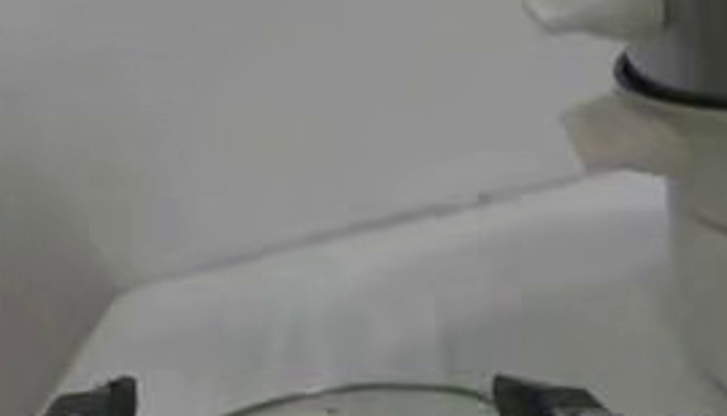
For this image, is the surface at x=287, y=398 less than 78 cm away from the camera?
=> yes
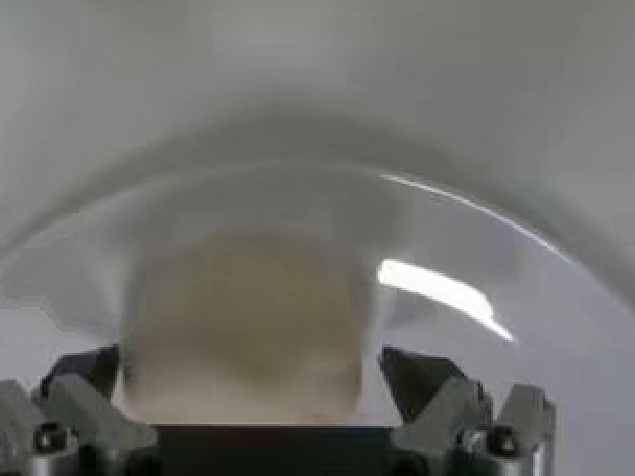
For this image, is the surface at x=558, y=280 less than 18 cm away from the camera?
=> no
